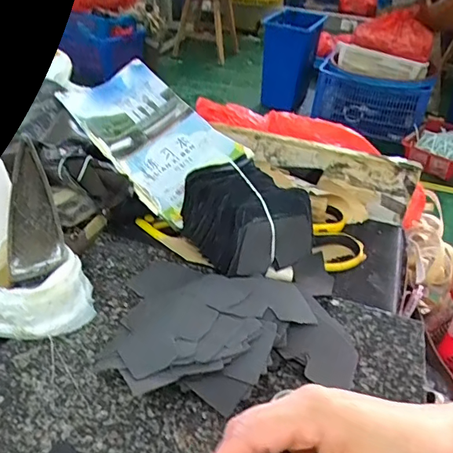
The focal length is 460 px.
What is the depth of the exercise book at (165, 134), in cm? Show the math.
Edges: (56, 93), (181, 210)
Physical size: about 20.7 cm
Size in pixels = sqrt((181 - 56)^2 + (210 - 93)^2) = 171 px
Distance from the camera = focal length * physical size / size in pixels = 460 * 20.7 / 171 = 55.7 cm
